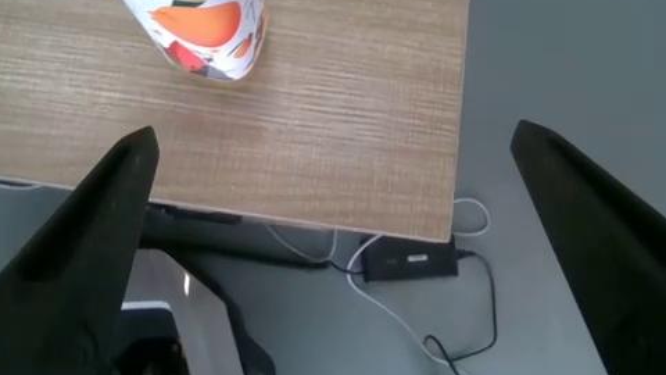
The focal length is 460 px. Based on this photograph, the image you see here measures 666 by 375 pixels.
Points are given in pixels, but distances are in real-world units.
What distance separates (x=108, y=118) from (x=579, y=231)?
0.28 meters

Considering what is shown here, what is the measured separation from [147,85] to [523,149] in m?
0.25

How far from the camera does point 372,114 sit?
1.003 feet

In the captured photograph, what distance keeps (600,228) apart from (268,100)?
0.24m

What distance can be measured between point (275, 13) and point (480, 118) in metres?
0.86

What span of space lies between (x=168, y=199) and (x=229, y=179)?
4.1 centimetres

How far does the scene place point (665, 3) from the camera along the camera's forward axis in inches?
46.10

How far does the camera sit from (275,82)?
0.30m

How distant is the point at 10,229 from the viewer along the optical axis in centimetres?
92.0

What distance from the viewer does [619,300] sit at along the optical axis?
85 mm

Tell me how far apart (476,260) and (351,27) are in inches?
33.12

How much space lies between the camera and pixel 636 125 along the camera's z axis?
3.706 feet

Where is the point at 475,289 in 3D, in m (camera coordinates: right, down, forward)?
(0.310, 0.222, 1.038)

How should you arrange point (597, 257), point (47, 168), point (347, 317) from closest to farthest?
1. point (597, 257)
2. point (47, 168)
3. point (347, 317)

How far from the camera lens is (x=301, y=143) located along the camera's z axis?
0.30 metres

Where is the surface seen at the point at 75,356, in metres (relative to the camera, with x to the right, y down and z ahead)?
(-0.042, 0.028, 0.072)

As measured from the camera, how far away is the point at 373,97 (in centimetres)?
30.7

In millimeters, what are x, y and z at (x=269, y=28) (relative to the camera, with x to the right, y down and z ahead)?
(-44, -110, 304)

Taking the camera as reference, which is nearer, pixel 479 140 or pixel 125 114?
pixel 125 114

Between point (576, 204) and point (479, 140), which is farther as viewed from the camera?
point (479, 140)

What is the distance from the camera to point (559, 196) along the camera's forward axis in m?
0.10

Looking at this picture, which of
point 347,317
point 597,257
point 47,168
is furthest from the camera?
point 347,317
